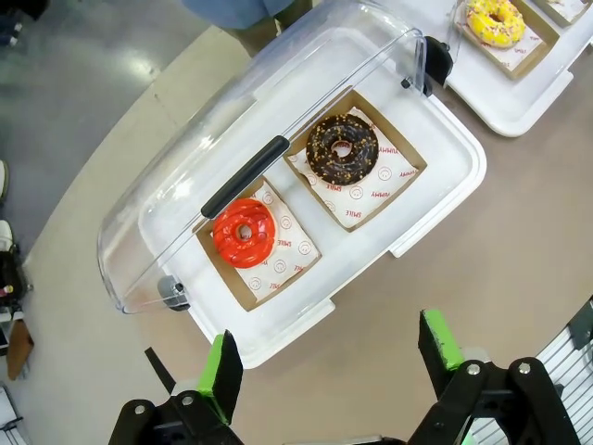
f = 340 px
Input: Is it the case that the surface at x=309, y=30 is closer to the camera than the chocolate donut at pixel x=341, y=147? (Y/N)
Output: Y
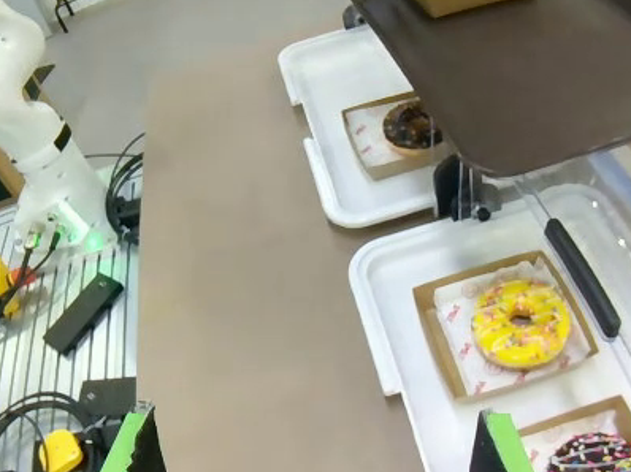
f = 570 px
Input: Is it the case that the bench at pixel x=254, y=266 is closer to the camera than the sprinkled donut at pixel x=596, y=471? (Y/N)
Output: N
